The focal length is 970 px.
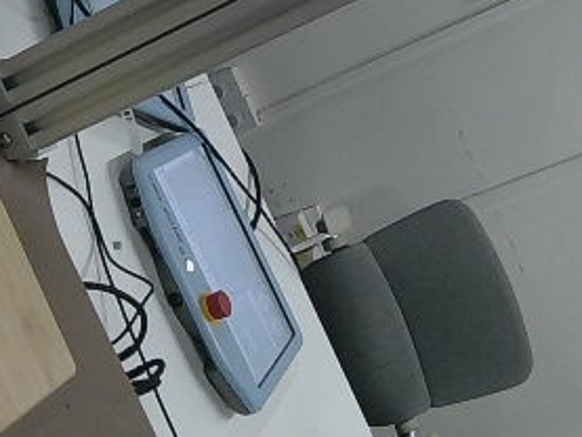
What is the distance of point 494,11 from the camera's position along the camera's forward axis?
240.1 centimetres

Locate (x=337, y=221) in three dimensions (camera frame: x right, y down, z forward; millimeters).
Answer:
(100, 6, 2130)

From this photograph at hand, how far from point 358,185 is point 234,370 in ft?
5.418

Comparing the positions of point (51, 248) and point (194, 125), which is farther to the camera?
point (194, 125)

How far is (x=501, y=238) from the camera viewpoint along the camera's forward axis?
255.8cm

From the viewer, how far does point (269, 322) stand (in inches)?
44.75

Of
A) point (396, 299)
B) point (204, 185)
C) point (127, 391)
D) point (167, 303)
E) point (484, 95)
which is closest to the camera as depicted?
point (127, 391)

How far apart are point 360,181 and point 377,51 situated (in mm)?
351

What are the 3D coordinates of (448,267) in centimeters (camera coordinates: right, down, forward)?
(34.5, 10.8, 216.2)

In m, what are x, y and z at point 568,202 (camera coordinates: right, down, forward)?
(0.697, -0.041, 2.488)

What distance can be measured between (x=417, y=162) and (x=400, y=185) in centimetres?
7.8

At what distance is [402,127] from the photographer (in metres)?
2.540

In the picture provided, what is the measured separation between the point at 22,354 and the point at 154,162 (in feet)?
1.576

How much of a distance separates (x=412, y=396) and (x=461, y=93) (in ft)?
2.599

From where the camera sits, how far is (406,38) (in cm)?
247.3

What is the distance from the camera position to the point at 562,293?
255.8 cm

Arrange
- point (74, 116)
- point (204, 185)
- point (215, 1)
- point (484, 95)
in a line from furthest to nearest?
point (484, 95) > point (204, 185) > point (74, 116) > point (215, 1)

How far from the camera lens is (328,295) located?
2153 mm

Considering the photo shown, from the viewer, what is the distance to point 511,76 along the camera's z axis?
2434 millimetres

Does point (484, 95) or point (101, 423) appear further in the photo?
point (484, 95)

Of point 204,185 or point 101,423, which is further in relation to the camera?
point 204,185

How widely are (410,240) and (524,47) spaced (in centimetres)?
60.0

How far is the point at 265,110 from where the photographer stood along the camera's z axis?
2.620m
